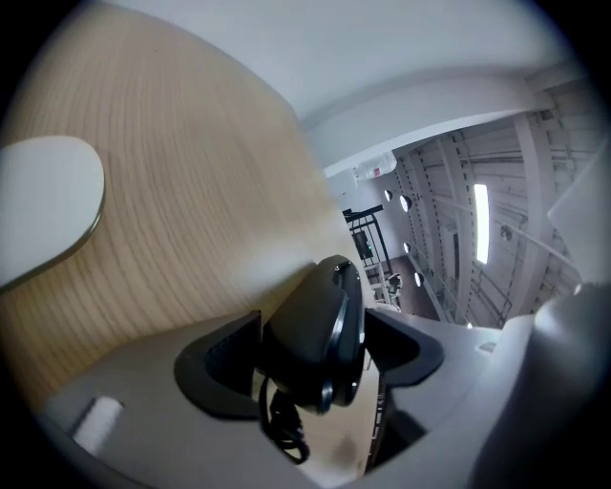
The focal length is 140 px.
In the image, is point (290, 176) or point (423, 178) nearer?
point (290, 176)

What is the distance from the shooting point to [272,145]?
0.184 meters

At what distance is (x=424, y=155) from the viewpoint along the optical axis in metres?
2.760

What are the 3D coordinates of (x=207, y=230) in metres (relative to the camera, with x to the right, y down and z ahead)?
(-0.060, -0.008, 0.076)

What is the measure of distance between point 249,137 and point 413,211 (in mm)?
5707

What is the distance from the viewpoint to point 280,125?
24.0cm

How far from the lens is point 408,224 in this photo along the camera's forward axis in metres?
4.543

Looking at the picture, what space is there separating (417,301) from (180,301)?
19.823 feet

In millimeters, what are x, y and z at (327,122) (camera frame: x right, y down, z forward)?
(108, -647, 633)

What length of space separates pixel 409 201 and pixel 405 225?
139.6 cm

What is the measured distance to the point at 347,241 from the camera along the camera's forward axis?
46.5cm

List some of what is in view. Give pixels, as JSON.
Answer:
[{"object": "handset", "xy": [321, 329]}]

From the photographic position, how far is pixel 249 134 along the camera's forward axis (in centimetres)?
14.0

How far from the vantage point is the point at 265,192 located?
140mm

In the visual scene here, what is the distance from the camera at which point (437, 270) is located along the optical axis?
3.919 metres

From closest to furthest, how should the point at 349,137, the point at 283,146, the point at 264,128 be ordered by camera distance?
the point at 264,128 → the point at 283,146 → the point at 349,137

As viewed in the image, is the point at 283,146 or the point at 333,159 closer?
the point at 283,146

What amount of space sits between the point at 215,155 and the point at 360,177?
5.042ft
